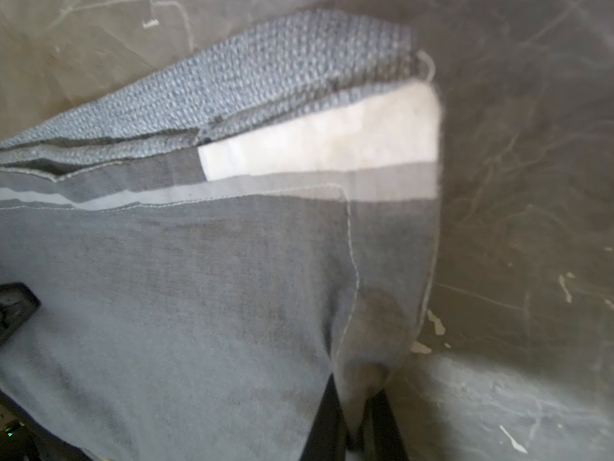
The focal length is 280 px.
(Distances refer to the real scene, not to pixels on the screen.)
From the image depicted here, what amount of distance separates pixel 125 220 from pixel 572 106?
0.173 m

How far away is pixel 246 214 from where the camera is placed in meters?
0.096

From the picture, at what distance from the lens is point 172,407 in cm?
15.3

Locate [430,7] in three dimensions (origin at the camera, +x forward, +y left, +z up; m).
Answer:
(0.094, -0.045, 0.074)

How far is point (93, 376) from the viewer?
0.651 ft

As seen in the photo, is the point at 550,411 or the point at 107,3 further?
the point at 107,3

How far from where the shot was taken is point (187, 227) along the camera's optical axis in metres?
0.115

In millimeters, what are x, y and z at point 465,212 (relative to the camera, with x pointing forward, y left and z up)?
(98, -60, 6)

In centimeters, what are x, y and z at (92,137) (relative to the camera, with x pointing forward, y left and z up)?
(14.2, 9.4, 3.9)

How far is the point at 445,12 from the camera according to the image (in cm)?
9.2

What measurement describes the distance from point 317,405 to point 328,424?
0.061 m

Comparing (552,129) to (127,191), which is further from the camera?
(127,191)

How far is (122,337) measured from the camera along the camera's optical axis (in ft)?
0.535

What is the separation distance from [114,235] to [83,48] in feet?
0.427

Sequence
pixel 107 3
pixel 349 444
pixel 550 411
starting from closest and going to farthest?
pixel 349 444
pixel 550 411
pixel 107 3

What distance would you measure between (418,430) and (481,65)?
142 mm

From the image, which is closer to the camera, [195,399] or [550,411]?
[550,411]

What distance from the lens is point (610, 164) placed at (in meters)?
0.075

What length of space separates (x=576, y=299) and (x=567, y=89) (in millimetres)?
65

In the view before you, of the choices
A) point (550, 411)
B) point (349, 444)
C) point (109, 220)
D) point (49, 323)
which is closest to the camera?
point (349, 444)

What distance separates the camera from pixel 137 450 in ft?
0.612

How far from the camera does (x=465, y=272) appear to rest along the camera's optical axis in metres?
0.102
